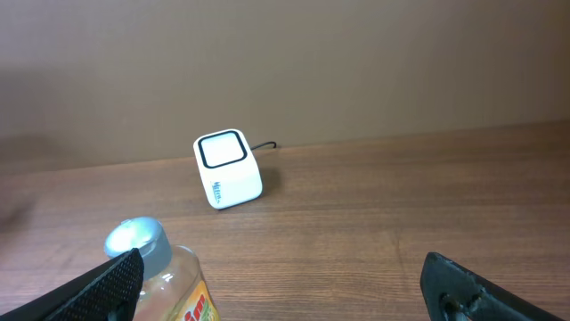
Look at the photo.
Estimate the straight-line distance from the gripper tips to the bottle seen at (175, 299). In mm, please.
108
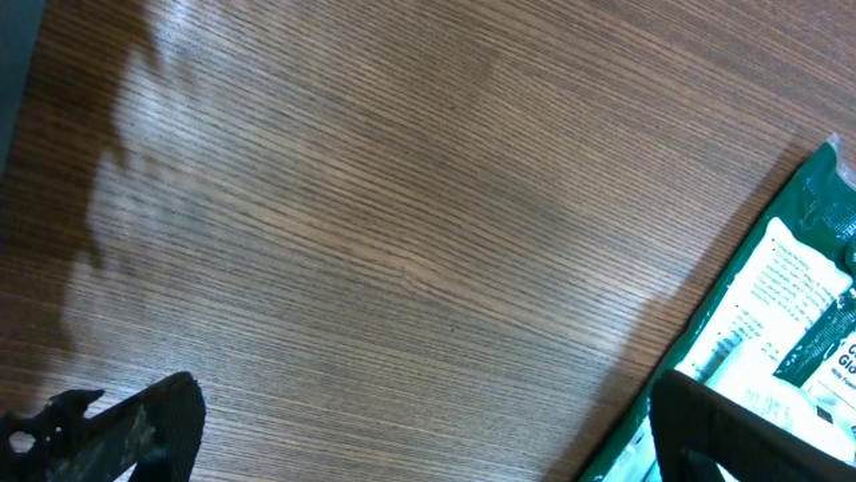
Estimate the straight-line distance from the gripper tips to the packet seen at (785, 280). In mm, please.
197
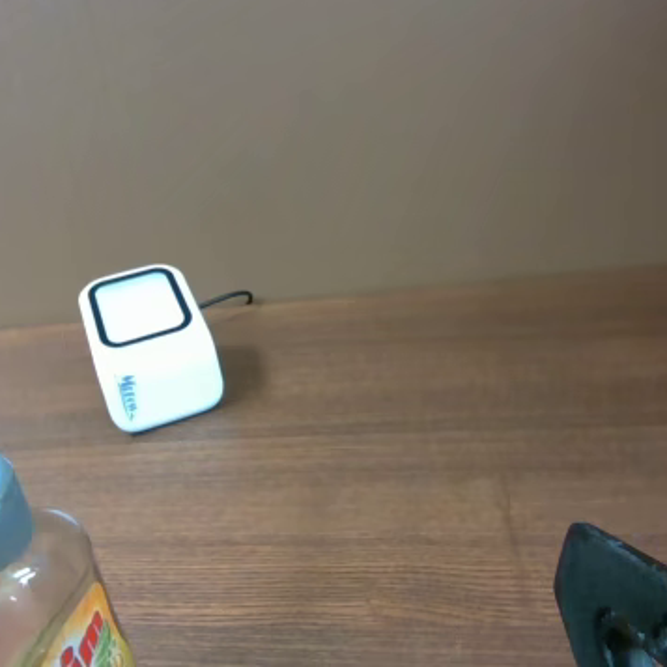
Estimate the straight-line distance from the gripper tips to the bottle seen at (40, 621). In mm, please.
108
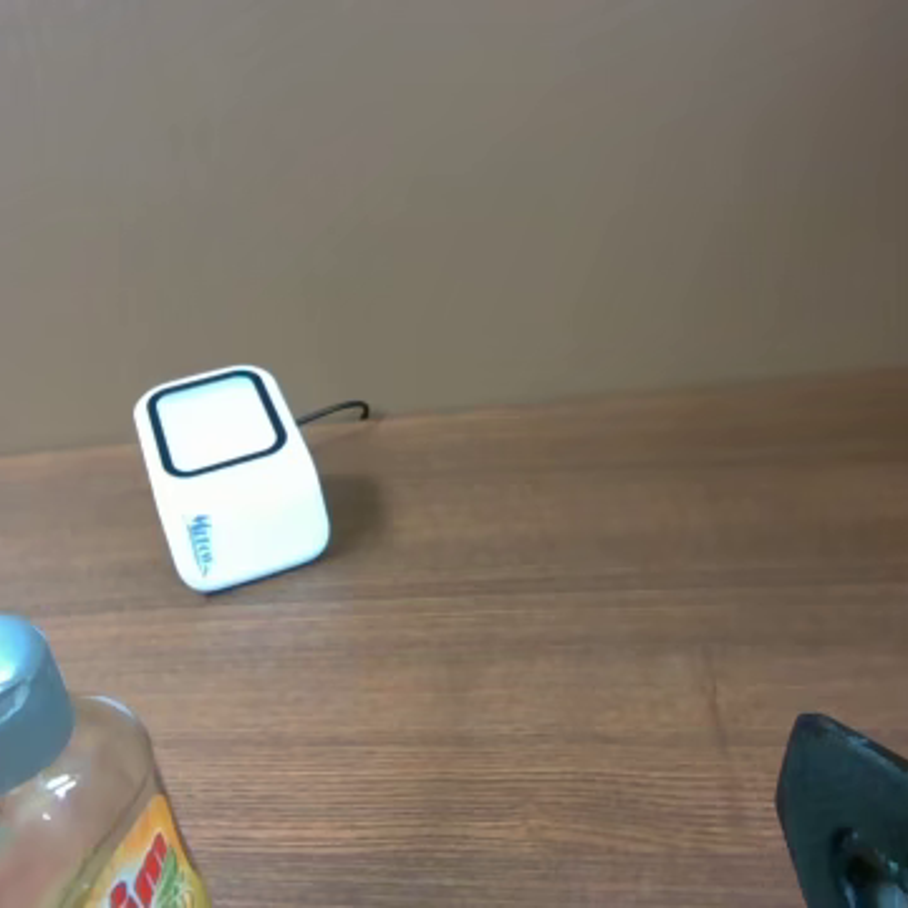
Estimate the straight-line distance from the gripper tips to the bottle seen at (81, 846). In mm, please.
108
